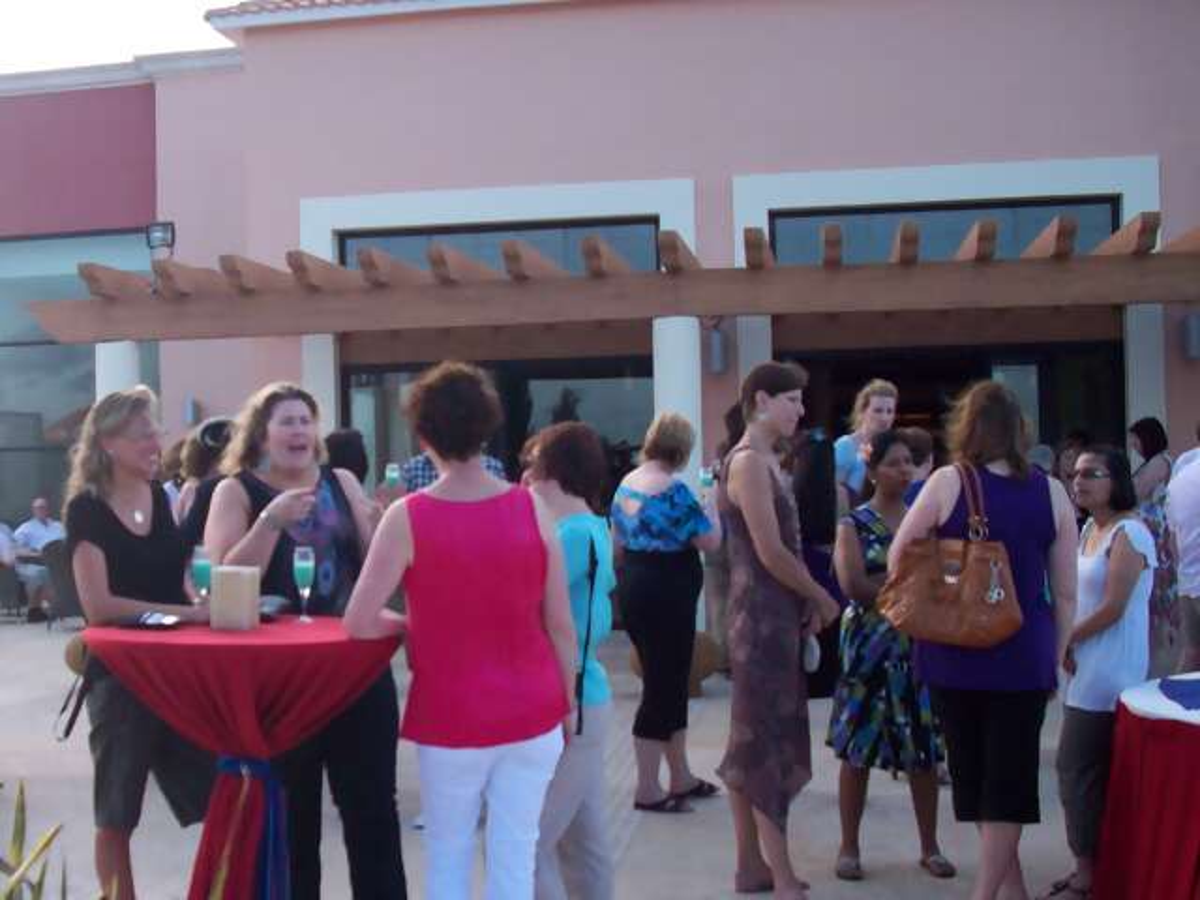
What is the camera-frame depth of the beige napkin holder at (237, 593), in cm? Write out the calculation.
Opposite edges: (231, 565), (231, 630)
Physical size parallel to the image plane ≈ 15.2 cm
Size in the image = 630 − 565 = 65 px
Focal length ≈ 1280 px
Distance from the camera = focal length × physical size / size in the image = 1280 × 15.2 / 65 = 299.3 cm
